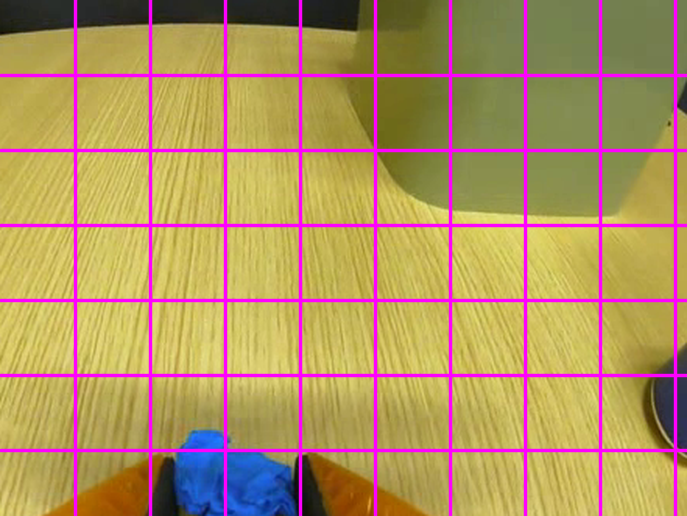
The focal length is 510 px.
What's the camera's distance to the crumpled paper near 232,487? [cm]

12.2 cm or so.

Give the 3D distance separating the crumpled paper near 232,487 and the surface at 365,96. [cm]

27.4 cm

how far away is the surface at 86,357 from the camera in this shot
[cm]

The camera is 15.1 cm from the surface at 86,357.

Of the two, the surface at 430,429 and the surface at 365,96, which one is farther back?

The surface at 365,96 is further away.

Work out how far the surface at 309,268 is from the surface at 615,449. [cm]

The distance is about 15.4 cm.

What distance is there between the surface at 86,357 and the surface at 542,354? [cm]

I'd say 17.6 cm.

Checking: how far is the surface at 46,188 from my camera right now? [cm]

About 21.6 cm from the camera.

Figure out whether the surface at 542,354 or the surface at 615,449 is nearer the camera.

The nearer one is the surface at 615,449.

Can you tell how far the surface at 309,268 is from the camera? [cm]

The depth is 20.5 cm.

